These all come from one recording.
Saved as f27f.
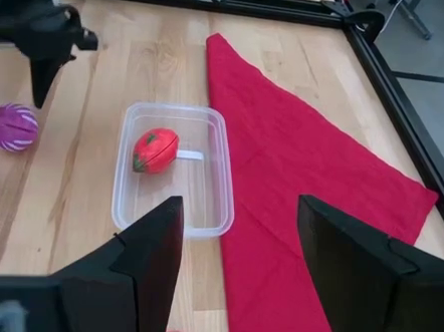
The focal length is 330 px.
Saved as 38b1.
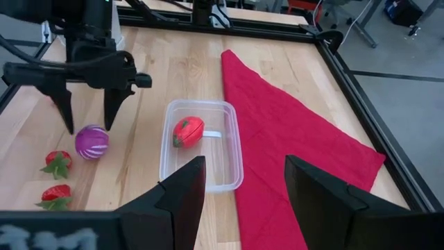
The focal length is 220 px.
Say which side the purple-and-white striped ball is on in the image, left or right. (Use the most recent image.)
Left

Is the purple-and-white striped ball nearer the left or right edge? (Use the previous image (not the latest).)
Left

